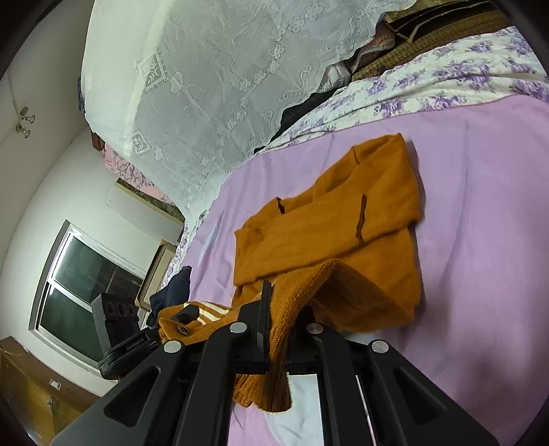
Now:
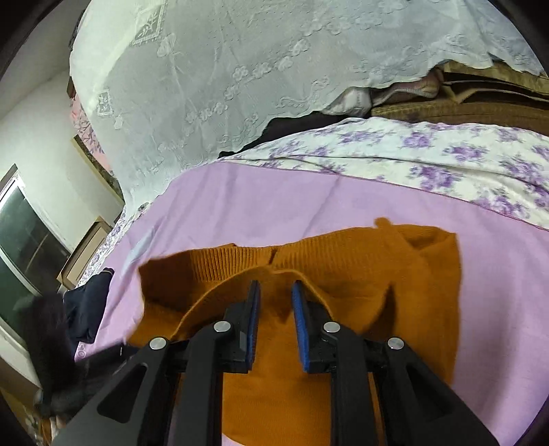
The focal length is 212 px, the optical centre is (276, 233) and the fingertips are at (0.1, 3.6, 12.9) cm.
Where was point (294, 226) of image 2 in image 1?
[313, 174]
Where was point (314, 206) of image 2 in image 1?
[322, 157]
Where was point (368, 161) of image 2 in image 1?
[349, 116]
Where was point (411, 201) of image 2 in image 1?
[378, 129]
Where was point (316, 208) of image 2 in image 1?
[323, 158]
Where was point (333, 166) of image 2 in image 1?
[329, 128]
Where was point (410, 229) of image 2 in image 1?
[369, 143]
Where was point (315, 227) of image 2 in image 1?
[324, 169]
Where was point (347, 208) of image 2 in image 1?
[340, 150]
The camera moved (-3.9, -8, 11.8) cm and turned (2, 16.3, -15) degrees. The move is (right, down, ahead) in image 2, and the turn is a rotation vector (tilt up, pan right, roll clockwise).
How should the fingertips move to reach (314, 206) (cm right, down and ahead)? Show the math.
In image 1: (322, 157)
Lens distortion: too large to triangulate
Depth ~ 27.1 cm
Right of the camera = (x - centre x) * depth / focal length = (314 - 276) * 27.1 / 212 = 4.9 cm
Down from the camera = (y - centre y) * depth / focal length = (206 - 233) * 27.1 / 212 = -3.5 cm
From the fingertips = (right, down, depth) - fingertips = (4.9, -3.5, 27.1) - (0.1, 3.6, 12.9) = (4.8, -7.1, 14.2) cm
Would closing now pinch that exact spot? no
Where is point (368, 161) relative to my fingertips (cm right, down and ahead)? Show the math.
In image 1: (349, 116)
Lens distortion: too large to triangulate
Depth ~ 25.9 cm
Right of the camera ~ 12.6 cm
Down from the camera ~ -9.8 cm
From the fingertips = (right, down, depth) - fingertips = (12.6, -9.8, 25.9) - (0.1, 3.6, 12.9) = (12.5, -13.4, 13.0) cm
Would closing now pinch that exact spot? no
